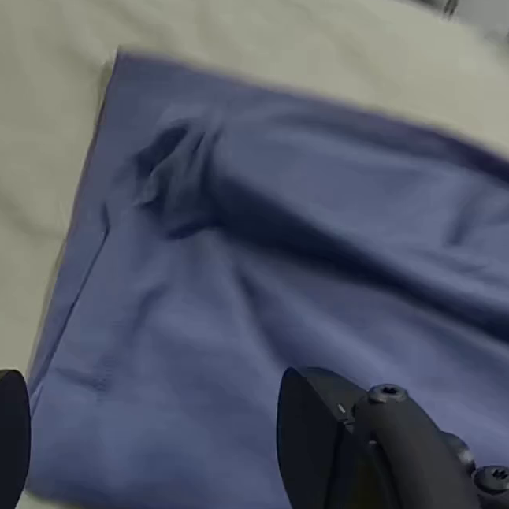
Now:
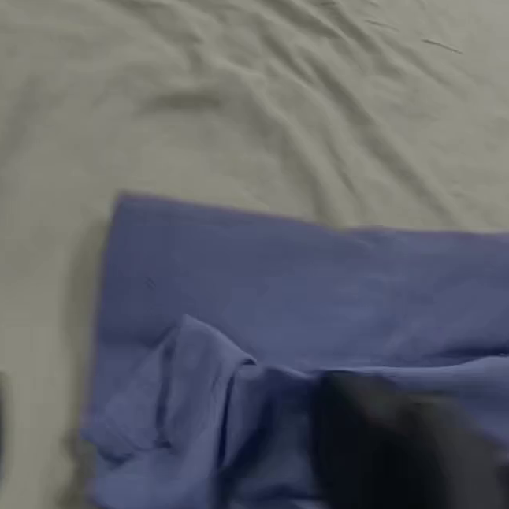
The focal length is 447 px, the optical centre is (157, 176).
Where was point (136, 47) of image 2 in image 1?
[24, 329]
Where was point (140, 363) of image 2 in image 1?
moved
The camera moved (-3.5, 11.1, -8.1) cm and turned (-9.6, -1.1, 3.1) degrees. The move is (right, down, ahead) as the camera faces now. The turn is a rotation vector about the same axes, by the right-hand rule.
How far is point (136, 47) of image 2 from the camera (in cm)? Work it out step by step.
In image 1: (24, 329)
Lens distortion: too large to triangulate
Estimated depth: about 25.7 cm
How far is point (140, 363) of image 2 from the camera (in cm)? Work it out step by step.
In image 1: it moved, so can't triangulate
Estimated depth: about 14.3 cm
